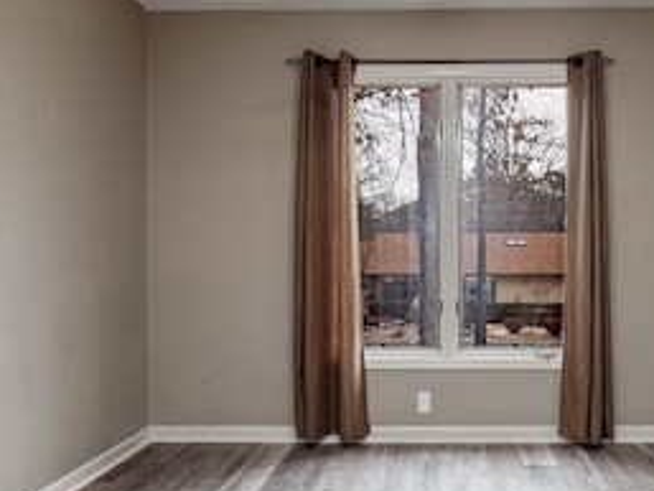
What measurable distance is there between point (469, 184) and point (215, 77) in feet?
5.29

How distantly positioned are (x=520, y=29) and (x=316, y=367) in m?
2.28

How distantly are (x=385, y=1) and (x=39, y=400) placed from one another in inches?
107

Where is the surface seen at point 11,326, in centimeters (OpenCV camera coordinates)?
(-125, 33, 347)

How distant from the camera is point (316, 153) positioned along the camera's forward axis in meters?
4.63

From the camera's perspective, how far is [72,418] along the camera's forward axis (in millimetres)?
3969

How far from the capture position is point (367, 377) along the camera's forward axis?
4.68 metres

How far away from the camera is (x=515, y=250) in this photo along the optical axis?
4652 mm

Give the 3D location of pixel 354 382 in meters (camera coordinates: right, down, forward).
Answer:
(0.18, 0.78, 4.54)

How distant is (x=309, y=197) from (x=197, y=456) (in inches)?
60.8

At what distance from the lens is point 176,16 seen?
16.0ft

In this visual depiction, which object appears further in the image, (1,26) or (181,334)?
(181,334)

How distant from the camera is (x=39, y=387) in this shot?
145 inches

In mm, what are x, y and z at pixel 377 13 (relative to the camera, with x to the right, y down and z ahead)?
(316, -1347, 4676)

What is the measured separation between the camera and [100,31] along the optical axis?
4.31m

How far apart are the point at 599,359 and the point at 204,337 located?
2.29 meters

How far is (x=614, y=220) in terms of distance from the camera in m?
4.44

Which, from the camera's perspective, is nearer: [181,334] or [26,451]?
[26,451]

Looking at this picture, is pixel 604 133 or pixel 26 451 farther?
pixel 604 133

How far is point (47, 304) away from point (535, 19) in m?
3.00

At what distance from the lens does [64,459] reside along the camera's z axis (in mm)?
3877
